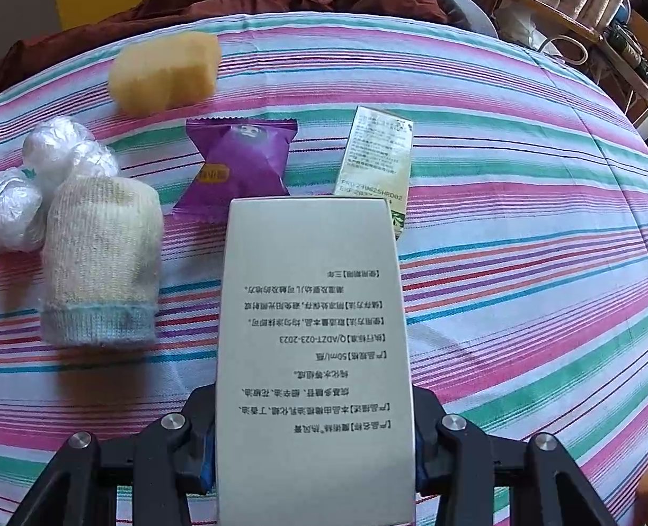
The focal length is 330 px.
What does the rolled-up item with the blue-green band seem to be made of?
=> It seems to be made of knitted fabric.
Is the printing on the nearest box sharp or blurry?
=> Fairly sharp and readable
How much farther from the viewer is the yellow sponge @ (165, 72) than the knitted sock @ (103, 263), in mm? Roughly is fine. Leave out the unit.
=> 54
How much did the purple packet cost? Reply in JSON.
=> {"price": null, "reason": "can't tell from the photo"}
